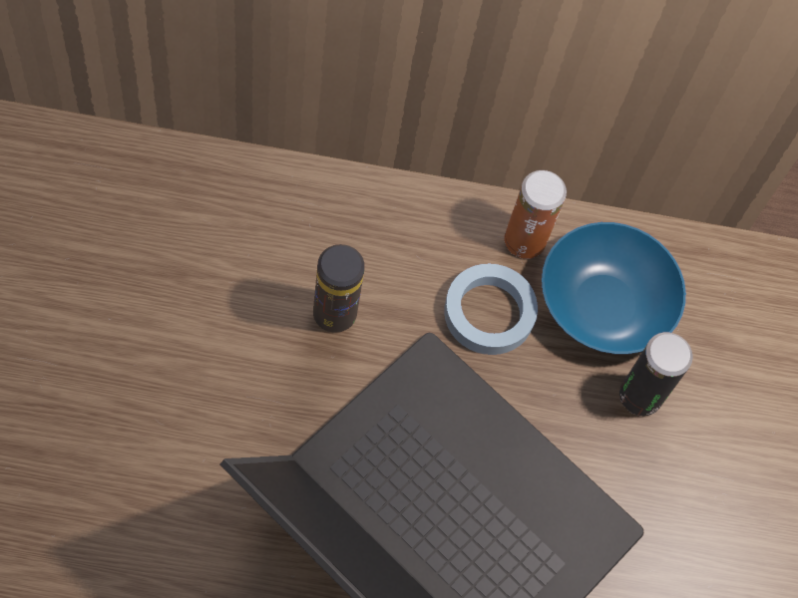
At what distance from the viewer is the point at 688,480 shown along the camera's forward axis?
1.644m

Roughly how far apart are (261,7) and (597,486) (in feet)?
2.959

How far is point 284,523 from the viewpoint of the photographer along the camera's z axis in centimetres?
137.3

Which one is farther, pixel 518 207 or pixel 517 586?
pixel 518 207

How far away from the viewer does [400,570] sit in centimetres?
152.9

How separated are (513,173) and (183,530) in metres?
1.046

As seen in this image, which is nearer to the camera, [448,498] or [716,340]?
[448,498]

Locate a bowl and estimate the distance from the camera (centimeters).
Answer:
(612, 287), 173.9 centimeters

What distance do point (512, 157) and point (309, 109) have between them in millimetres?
346

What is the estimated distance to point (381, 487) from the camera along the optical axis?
159.1 cm

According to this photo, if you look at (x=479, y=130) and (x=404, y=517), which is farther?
(x=479, y=130)

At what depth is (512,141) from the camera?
2.299 m

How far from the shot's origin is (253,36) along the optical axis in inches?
84.39

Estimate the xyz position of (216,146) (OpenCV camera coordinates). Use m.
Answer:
(-0.230, -0.193, 1.777)

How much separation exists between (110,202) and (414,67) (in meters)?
0.618

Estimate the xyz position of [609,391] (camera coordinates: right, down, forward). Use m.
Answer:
(0.252, 0.110, 1.684)

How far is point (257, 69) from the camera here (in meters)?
2.220

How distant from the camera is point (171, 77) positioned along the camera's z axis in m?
2.276
